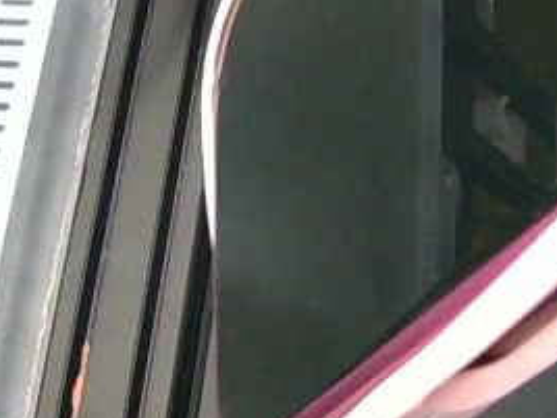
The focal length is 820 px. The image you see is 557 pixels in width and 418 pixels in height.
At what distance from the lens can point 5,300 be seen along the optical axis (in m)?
0.364

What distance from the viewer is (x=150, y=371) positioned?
0.346 meters

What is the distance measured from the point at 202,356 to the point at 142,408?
33mm

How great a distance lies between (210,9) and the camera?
1.280 ft

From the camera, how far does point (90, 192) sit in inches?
14.67

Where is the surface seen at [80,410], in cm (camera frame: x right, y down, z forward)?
(-8.4, 8.5, 34.6)

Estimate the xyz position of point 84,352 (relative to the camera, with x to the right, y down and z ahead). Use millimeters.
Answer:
(-84, 62, 356)

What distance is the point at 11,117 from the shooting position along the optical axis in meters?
0.389

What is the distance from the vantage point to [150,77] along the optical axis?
385 millimetres

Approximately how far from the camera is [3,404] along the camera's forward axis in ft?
1.152

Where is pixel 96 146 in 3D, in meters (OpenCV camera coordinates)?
(-0.083, -0.029, 0.379)

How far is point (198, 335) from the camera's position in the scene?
348 millimetres

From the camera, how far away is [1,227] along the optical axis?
14.73 inches
